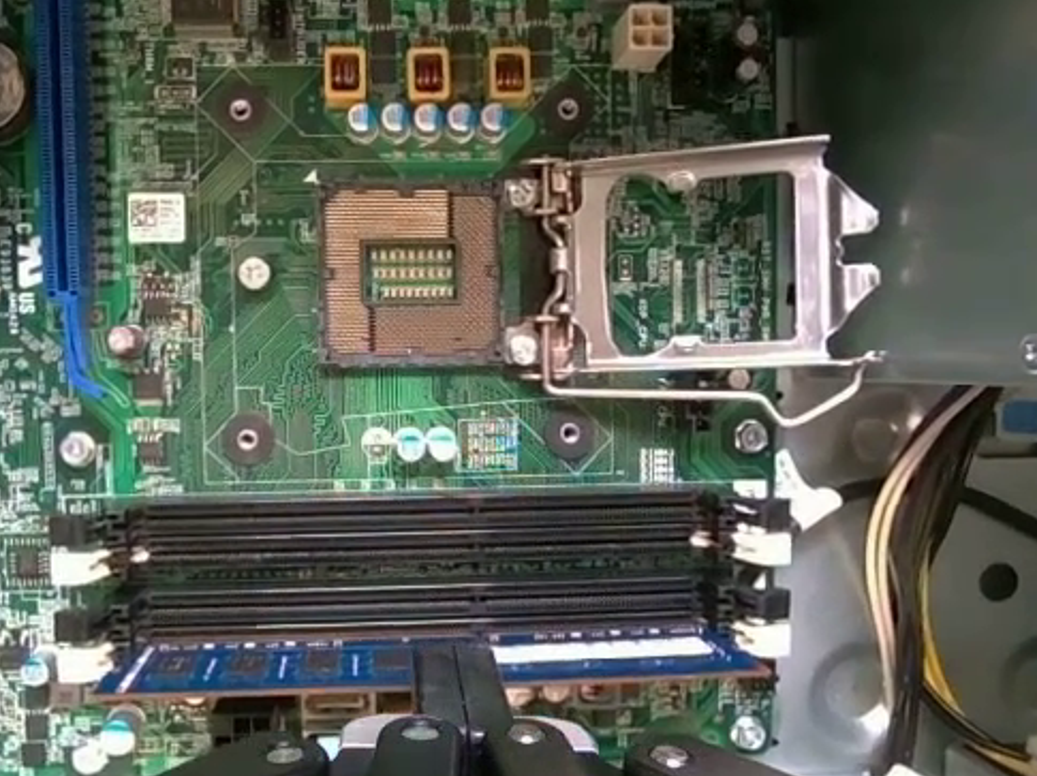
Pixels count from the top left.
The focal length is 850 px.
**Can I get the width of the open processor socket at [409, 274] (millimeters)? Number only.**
40

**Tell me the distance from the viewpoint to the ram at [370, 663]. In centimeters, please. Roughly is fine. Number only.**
18

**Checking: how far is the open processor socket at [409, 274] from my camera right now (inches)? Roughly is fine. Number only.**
8

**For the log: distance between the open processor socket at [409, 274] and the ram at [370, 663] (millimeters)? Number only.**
87

